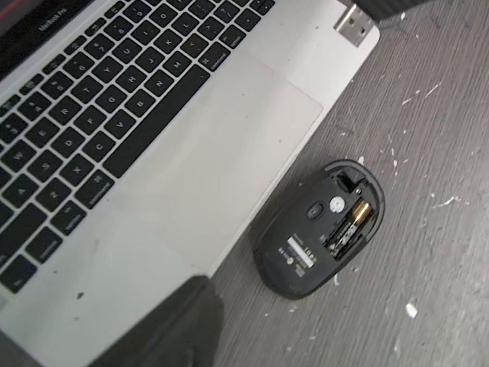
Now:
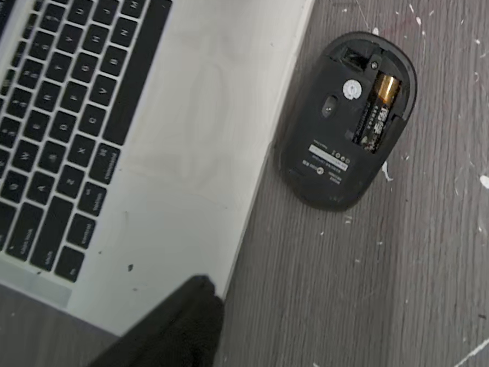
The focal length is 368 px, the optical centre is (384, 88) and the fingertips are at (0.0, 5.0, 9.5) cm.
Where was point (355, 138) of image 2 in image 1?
[325, 243]
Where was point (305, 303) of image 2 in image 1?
out of view
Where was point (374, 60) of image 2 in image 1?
[359, 187]
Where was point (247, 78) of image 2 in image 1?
[251, 159]
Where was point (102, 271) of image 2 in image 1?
[49, 291]
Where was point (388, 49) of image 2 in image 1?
[370, 180]
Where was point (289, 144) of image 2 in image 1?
[269, 231]
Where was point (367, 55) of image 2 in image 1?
[354, 181]
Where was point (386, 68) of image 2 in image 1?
[366, 196]
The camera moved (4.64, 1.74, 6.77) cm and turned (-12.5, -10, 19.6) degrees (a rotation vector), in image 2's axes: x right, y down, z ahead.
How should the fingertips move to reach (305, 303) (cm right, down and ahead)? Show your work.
In image 1: out of view, so can't triangulate
Depth by eye: about 21.4 cm
Right of the camera: about -4.6 cm
Down from the camera: about 11.7 cm
Offset = (right, down, depth) - fingertips = (-4.6, 11.7, 21.4) - (0.0, 5.0, 9.5) = (-4.6, 6.7, 11.9) cm
If I closed now, would that point be between the fingertips? no
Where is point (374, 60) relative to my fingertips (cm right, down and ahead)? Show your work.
In image 1: (359, 187)
Lens distortion: small
With the camera's turn undone = (359, 187) rotated by (12.5, 10, -19.6) degrees = (443, 98)
Parallax in x = 443 - 374 = 69 px
Pixels from centre = 443 - 384 = 59 px
Depth = (focal length * move right - pixels from centre * move ahead) / parallax = (368 * 4.64 - 59 * 6.77) / 69 = (1707.52 - 399.43) / 69 = 1308.09 / 69 = 19.0 cm
Right of the camera = (x - centre x) * depth / focal length = (374 - 384) * 19.0 / 368 = -0.5 cm
Down from the camera = (y - centre y) * depth / focal length = (60 - 88) * 19.0 / 368 = -1.4 cm
Offset = (right, down, depth) - fingertips = (-0.5, -1.4, 19.0) - (0.0, 5.0, 9.5) = (-0.5, -6.4, 9.5) cm
If I closed now, would that point be between the fingertips? no
